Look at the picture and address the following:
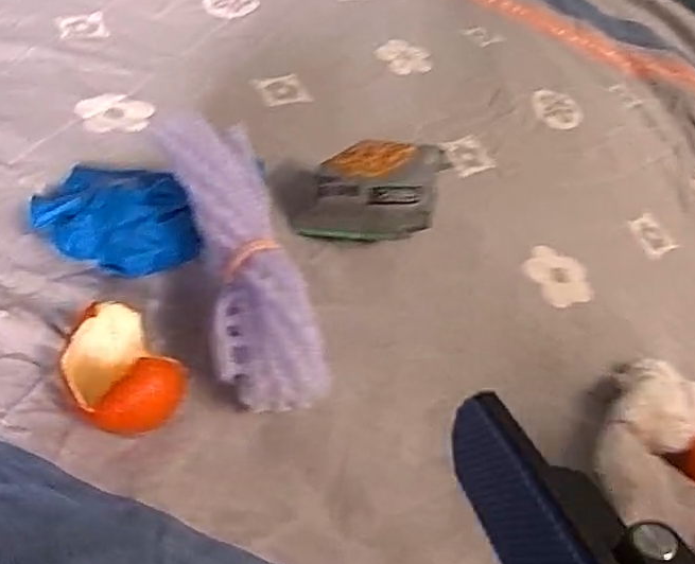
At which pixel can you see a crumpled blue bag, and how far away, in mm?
(120, 219), 266 mm

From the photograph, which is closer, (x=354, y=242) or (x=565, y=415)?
(x=565, y=415)

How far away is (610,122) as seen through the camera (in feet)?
1.691

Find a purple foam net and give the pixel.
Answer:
(256, 270)

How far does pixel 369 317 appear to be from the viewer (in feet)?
1.013

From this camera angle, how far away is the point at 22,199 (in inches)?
11.33

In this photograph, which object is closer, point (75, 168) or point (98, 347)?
point (98, 347)

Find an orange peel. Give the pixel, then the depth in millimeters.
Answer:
[120, 370], 220 millimeters

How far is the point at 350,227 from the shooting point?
1.092 ft

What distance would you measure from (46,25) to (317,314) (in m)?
0.306

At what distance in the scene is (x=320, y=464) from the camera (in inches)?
9.53

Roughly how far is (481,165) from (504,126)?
6.1 cm

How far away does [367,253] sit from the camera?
0.340m

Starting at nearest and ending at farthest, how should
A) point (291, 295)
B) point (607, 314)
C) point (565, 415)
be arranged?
point (291, 295) < point (565, 415) < point (607, 314)

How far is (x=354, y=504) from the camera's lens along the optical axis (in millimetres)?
234

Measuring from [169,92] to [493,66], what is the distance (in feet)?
0.935

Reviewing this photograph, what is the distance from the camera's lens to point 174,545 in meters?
0.199

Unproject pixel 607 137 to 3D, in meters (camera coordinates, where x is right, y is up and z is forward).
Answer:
(0.218, 0.111, 0.497)

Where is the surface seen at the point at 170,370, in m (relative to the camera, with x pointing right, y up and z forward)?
(-0.060, -0.031, 0.217)

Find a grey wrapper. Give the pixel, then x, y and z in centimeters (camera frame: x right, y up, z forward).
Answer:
(363, 197), at (0.8, 4.2, 32.4)

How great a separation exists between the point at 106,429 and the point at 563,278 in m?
0.272
